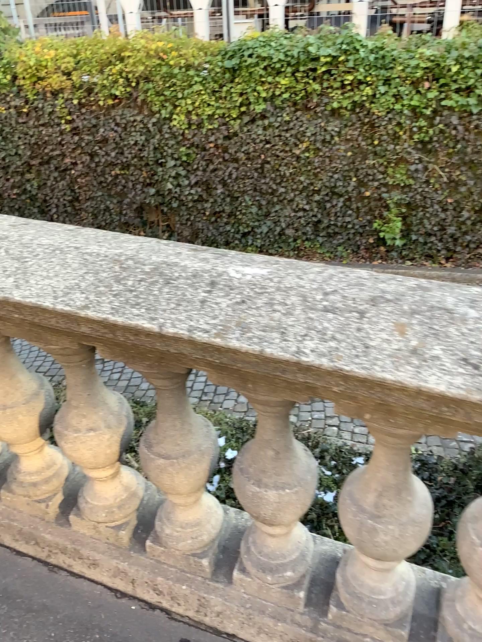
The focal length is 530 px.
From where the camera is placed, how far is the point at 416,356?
809 mm

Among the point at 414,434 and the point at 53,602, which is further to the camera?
the point at 53,602

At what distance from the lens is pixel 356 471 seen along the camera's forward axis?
1.15 m

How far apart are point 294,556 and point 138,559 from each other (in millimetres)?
455

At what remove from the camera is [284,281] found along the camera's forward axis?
3.27 ft

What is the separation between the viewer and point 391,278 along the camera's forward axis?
1002 mm

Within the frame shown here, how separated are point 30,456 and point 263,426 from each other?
796 mm

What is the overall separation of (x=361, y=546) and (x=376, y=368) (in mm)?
557

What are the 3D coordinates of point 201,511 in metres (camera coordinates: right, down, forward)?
(-0.11, 0.54, 1.45)

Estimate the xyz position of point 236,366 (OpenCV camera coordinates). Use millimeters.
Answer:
(-7, 91, 927)

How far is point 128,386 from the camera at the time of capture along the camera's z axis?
4.43 metres

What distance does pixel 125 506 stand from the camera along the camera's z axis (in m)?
1.52

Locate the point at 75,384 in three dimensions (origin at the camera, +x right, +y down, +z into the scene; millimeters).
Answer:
(-414, 175, 1339)

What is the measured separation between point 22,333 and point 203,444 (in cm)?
51

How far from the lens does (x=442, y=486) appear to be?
284 cm

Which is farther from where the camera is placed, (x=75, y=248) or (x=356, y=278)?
(x=75, y=248)

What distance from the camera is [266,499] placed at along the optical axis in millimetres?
1200

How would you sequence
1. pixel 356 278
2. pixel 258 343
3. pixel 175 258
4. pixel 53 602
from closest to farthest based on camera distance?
pixel 258 343
pixel 356 278
pixel 175 258
pixel 53 602

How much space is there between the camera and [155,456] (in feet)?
4.19

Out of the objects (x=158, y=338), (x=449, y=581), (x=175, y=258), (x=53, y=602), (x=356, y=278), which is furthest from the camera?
(x=53, y=602)

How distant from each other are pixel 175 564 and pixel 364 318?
38.4 inches

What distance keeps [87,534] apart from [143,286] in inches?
36.5

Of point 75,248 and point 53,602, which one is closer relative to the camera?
point 75,248
